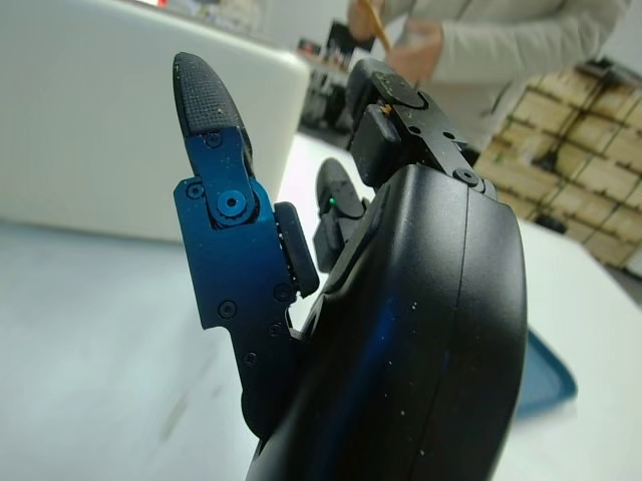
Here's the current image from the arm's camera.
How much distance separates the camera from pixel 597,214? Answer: 2372 mm
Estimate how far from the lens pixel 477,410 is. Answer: 53 mm
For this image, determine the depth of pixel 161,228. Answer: 249 mm
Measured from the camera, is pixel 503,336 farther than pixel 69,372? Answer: no
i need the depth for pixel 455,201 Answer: 71 mm
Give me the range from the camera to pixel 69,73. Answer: 174 mm
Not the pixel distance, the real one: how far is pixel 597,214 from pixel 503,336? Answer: 3243 mm
